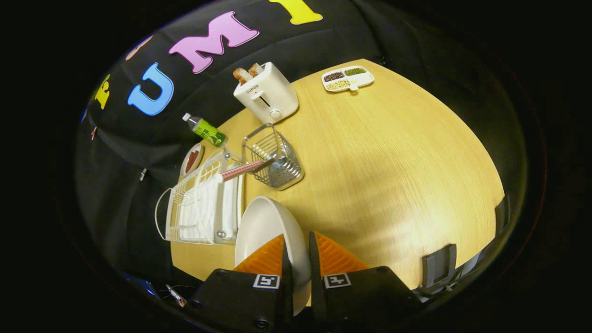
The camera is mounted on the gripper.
<question>Can you tell me whether the surface at (355, 101) or the surface at (327, 62) is closer to the camera?</question>
<answer>the surface at (355, 101)</answer>
<question>Report the depth value at the surface at (304, 138).</question>
<answer>~37.2cm</answer>
<question>what's the real distance the surface at (170, 172) to the surface at (327, 62)</question>
<answer>~122.8cm</answer>
<question>From where the camera is, is the surface at (209, 150) the more distant one compared to the surface at (380, 156)?</question>
<answer>yes</answer>
